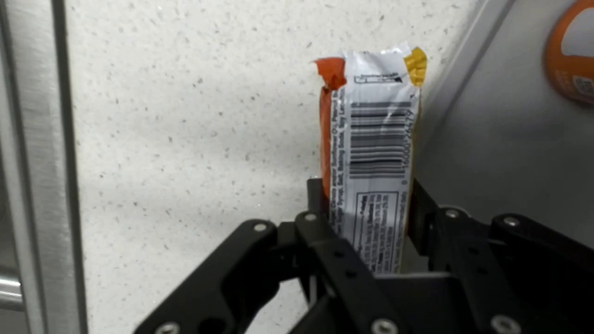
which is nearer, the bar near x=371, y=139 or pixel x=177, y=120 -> the bar near x=371, y=139
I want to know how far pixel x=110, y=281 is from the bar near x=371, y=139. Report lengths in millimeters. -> 224 millimeters
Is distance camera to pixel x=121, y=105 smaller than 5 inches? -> no
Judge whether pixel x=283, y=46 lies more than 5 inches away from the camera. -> yes
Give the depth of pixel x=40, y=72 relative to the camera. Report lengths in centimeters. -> 19.2 centimeters
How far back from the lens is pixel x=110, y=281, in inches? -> 9.8 inches
